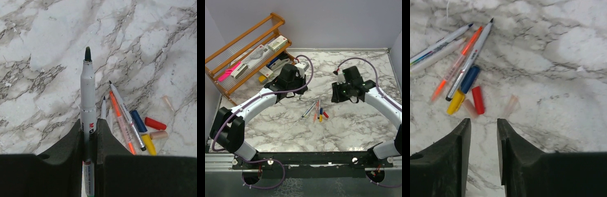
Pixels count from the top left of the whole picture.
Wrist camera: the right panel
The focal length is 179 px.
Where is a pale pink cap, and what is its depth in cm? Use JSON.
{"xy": [470, 109], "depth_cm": 26.7}
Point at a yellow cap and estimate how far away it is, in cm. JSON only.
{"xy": [455, 102], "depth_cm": 26.9}
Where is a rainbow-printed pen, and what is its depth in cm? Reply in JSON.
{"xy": [436, 46], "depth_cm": 25.2}
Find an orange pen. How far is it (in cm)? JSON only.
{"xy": [456, 65], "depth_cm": 25.4}
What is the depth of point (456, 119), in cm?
28.9
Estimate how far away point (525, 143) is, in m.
0.092
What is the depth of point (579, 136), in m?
0.246
